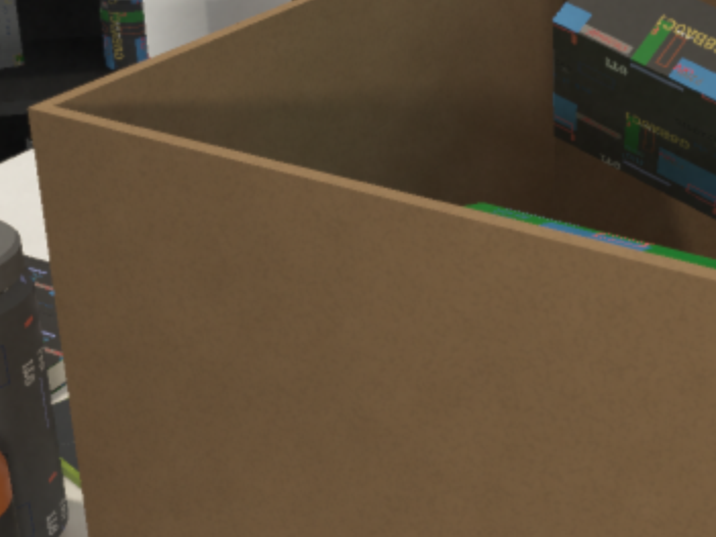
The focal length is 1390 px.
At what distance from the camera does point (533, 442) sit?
385mm

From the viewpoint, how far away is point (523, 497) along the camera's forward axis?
39.5 cm

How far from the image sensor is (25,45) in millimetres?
2051

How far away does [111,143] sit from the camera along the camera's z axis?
1.427ft

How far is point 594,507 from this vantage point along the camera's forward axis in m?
0.381

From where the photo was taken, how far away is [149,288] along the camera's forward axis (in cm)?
45.1

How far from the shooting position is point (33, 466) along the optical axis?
0.571 m

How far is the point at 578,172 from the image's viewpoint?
78.3 cm
